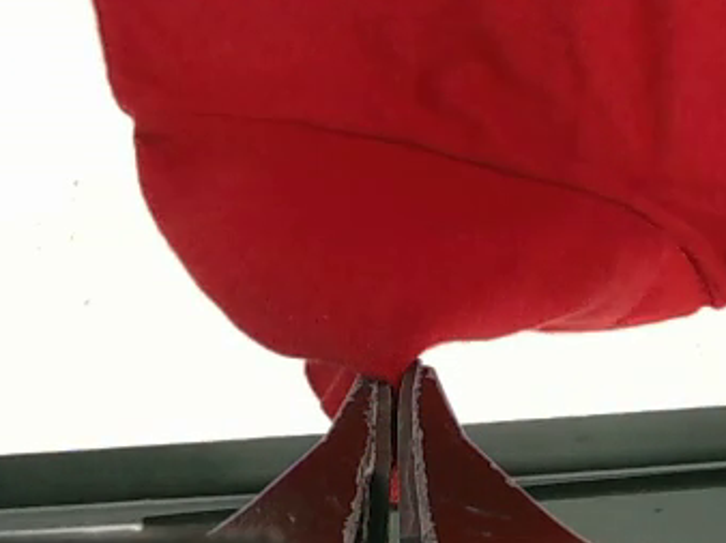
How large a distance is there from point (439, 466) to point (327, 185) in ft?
0.65

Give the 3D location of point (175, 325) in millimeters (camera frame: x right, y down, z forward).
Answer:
(-65, 19, 297)

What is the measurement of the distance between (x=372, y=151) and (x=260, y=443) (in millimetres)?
113

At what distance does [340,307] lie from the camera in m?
0.28

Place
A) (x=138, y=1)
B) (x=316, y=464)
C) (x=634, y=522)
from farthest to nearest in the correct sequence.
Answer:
(x=634, y=522), (x=138, y=1), (x=316, y=464)

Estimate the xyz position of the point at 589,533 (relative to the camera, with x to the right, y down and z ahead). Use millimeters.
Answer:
(90, 104, 326)

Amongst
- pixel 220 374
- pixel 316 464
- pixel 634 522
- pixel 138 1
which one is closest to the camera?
pixel 316 464

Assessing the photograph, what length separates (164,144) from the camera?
28.4 cm

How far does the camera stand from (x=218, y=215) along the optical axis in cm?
28.3

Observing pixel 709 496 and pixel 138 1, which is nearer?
pixel 138 1

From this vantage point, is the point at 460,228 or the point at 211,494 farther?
the point at 211,494

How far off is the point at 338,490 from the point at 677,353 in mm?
260

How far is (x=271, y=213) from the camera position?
0.28 metres

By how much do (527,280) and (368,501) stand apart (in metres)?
0.20

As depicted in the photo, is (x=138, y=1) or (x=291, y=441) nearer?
(x=138, y=1)

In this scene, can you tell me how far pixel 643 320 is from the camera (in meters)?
0.31

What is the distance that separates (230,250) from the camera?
11.12 inches

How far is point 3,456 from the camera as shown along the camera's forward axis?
300 millimetres

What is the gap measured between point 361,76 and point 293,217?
54 millimetres

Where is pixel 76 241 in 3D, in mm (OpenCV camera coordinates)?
(-96, -10, 288)

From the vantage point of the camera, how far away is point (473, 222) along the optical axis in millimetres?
289

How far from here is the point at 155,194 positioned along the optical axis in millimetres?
286

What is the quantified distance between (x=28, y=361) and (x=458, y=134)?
16.8 cm
